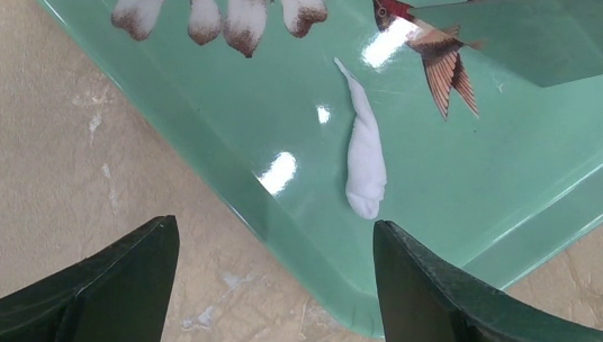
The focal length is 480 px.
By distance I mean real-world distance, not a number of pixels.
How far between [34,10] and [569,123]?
21.4 cm

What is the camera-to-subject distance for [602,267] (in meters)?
0.254

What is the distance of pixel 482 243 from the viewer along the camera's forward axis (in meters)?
0.228

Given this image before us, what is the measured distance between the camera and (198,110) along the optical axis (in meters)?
0.177

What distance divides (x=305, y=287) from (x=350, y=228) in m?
0.032

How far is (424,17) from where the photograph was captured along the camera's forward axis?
17.7cm

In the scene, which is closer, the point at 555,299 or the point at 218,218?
the point at 218,218

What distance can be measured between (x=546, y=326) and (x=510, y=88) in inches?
5.68

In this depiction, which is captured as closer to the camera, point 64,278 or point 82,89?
point 64,278

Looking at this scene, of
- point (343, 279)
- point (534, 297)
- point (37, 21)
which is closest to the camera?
point (37, 21)

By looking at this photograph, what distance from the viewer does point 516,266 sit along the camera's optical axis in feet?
0.722

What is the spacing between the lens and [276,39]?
0.561 feet

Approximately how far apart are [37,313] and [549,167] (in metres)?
0.209

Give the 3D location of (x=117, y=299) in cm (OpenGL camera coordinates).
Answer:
(-3.8, -2.7, -10.1)

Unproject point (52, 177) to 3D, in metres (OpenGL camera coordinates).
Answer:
(-0.094, -0.002, -0.181)

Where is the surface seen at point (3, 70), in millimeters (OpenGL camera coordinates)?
(-102, 34, -162)

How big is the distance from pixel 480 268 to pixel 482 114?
75mm

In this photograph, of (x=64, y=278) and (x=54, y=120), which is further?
(x=54, y=120)

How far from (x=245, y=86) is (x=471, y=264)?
0.136m

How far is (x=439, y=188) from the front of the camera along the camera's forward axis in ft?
0.689

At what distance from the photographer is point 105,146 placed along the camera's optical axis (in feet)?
0.589

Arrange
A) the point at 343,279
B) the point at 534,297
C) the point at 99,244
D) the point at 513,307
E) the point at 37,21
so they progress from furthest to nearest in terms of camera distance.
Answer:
the point at 534,297 → the point at 343,279 → the point at 99,244 → the point at 37,21 → the point at 513,307

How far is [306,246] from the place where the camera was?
210mm
